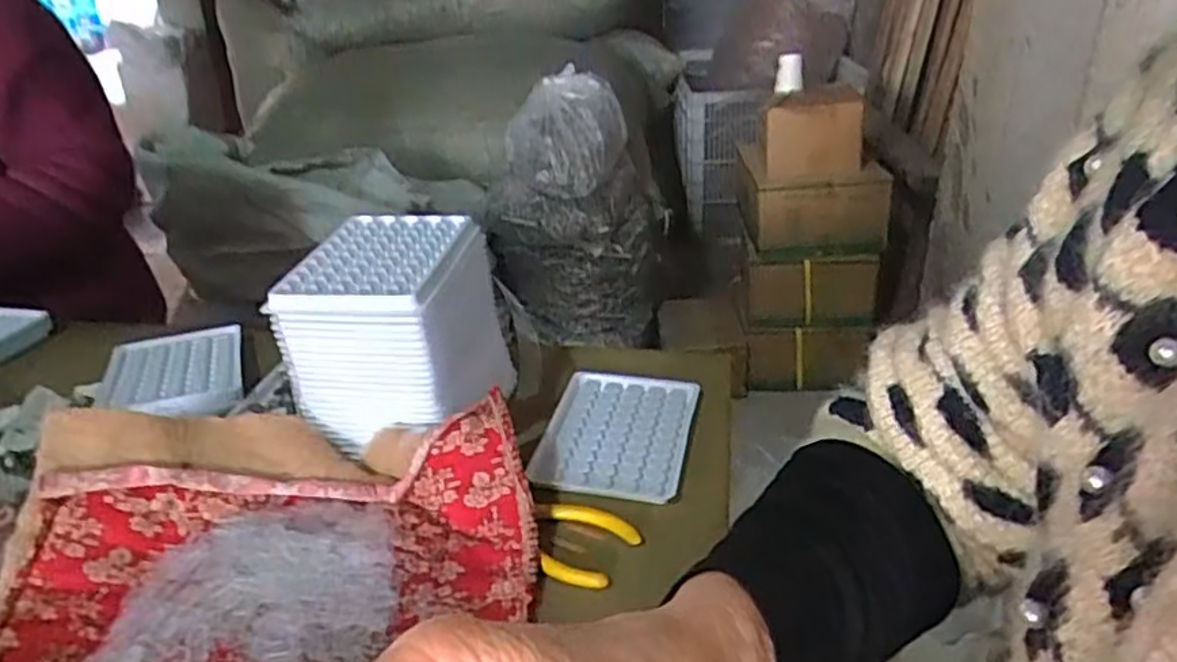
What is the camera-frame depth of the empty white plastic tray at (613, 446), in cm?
52.7
